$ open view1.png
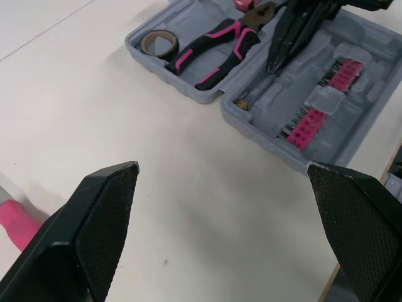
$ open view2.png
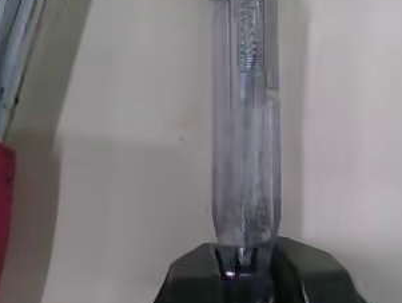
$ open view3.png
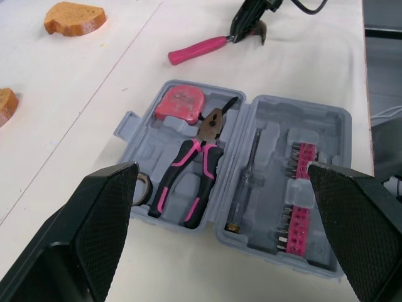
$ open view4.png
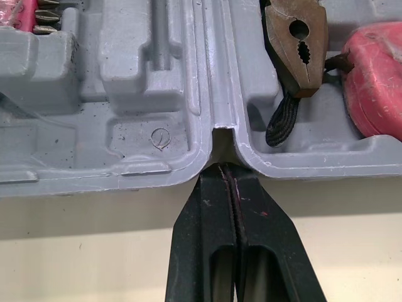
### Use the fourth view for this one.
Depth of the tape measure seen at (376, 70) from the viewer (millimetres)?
roughly 91mm

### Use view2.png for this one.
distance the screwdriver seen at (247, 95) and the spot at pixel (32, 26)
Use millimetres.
roughly 43mm

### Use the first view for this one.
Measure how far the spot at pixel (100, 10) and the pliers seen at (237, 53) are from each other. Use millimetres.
roughly 191mm

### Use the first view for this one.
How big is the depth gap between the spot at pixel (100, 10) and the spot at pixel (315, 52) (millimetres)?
roughly 49mm

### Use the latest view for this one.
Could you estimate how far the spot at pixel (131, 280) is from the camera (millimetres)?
roughly 89mm

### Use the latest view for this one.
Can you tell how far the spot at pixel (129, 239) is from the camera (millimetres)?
roughly 92mm

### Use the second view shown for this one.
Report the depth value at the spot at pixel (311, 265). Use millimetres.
roughly 81mm

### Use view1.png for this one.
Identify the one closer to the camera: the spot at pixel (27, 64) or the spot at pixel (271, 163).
the spot at pixel (271, 163)

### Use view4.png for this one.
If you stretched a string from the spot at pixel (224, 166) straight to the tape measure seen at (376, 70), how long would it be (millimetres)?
roughly 68mm

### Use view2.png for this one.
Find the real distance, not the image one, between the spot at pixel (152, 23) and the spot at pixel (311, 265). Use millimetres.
roughly 56mm

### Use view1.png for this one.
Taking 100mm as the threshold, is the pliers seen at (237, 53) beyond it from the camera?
yes

